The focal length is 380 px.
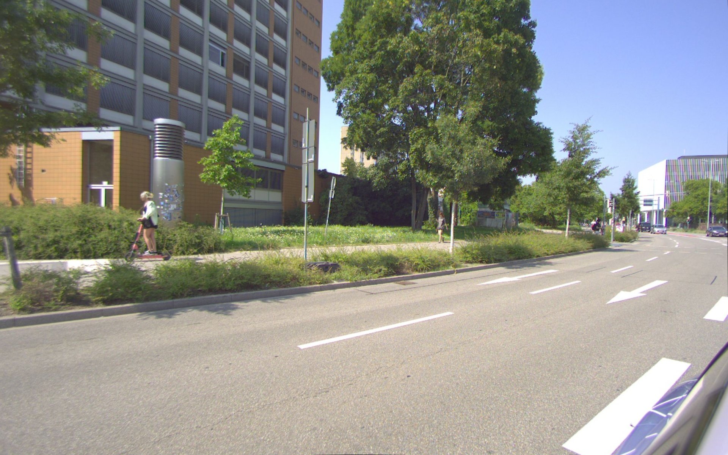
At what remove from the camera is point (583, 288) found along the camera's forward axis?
29.0ft

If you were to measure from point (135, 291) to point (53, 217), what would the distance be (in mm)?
7120

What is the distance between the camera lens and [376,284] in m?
9.12

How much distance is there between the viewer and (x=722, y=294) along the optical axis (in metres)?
8.11

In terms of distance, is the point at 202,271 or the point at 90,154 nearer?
the point at 202,271

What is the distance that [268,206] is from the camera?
89.2 feet

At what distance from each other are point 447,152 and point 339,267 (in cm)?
550

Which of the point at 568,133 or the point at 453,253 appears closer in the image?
the point at 453,253

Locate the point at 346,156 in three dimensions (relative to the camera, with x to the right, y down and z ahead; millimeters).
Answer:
(-2160, -11278, 65715)

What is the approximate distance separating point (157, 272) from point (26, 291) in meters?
2.00

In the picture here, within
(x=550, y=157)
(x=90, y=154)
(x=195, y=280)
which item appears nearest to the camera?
(x=195, y=280)

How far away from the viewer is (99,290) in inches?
241

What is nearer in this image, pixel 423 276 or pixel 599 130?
pixel 423 276

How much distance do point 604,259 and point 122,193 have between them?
2166cm

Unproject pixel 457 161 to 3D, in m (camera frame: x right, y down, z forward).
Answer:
(3.12, -1.89, 11.97)

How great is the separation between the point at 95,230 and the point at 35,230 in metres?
1.36

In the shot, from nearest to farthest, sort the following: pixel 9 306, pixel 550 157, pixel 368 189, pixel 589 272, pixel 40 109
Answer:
pixel 9 306
pixel 40 109
pixel 589 272
pixel 550 157
pixel 368 189

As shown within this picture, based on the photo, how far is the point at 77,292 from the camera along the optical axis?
22.1ft

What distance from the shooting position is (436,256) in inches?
457

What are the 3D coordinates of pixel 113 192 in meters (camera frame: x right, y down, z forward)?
(-11.64, -1.41, 17.80)

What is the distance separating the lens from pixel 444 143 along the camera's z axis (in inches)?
507

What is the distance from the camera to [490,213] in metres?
36.8

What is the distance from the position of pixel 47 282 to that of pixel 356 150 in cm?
2691
